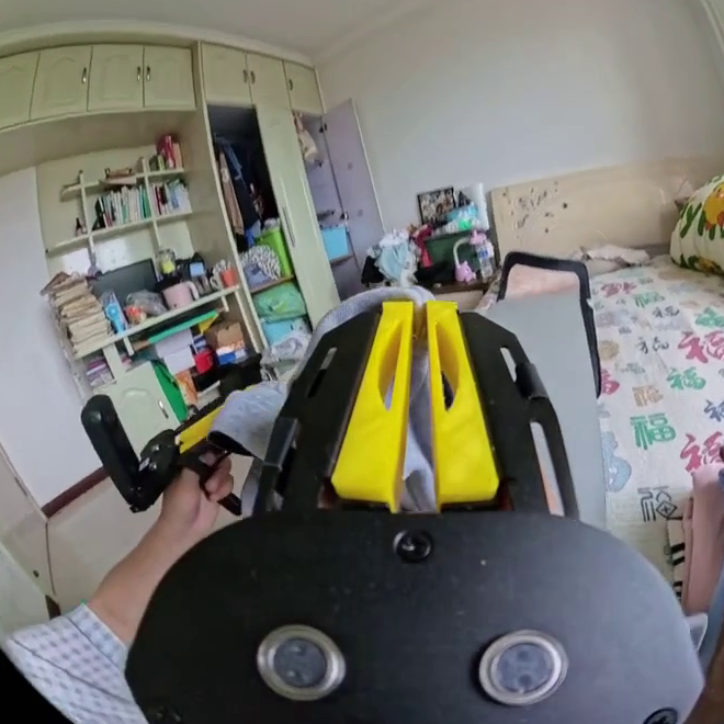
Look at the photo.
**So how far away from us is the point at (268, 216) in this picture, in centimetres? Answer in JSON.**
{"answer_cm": 269.6}

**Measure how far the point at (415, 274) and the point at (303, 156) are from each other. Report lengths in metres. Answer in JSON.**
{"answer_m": 1.781}

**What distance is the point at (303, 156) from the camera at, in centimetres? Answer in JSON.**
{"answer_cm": 273.8}

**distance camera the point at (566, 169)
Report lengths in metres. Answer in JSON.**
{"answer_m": 1.775}

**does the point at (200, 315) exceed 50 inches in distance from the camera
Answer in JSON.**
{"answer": true}

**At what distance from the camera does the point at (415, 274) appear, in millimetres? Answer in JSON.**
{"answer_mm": 2536}

